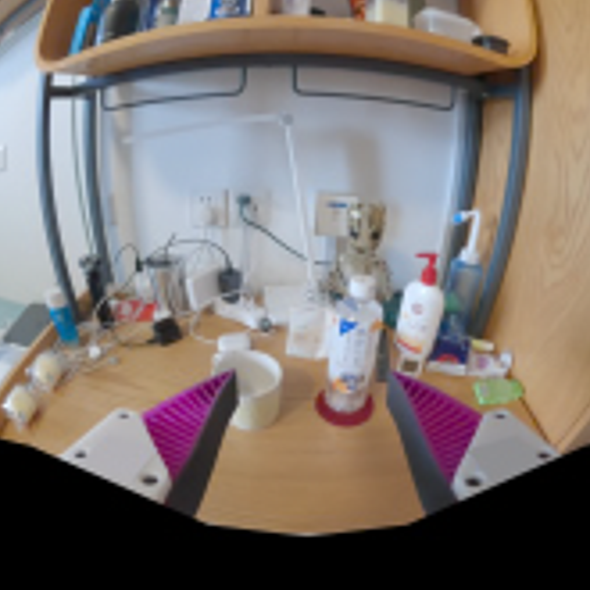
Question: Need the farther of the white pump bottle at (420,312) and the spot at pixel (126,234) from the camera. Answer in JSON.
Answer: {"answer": "spot at pixel (126,234)"}

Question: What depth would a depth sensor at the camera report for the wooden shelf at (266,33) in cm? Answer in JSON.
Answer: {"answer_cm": 29.9}

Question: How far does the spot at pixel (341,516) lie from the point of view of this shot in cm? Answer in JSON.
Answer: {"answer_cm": 29.0}

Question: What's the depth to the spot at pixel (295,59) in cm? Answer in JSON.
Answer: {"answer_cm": 39.5}

